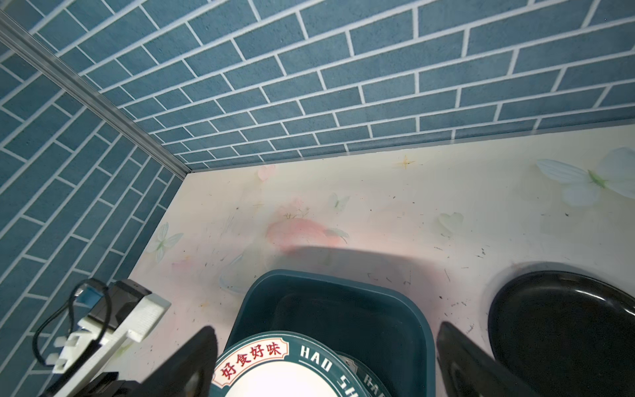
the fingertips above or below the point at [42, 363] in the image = above
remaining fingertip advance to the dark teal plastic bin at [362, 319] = 15.6 centimetres
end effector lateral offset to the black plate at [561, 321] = right 26.7 centimetres
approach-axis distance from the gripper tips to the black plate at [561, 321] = 10.3 centimetres
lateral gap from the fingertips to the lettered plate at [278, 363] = left 3.9 centimetres
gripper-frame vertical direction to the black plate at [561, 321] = down
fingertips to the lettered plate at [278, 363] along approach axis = 6.2 centimetres
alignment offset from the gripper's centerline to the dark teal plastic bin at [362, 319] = right 5.9 centimetres; down 18.9 centimetres
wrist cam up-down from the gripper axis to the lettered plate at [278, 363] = down 12.4 centimetres
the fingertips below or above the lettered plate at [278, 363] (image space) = above
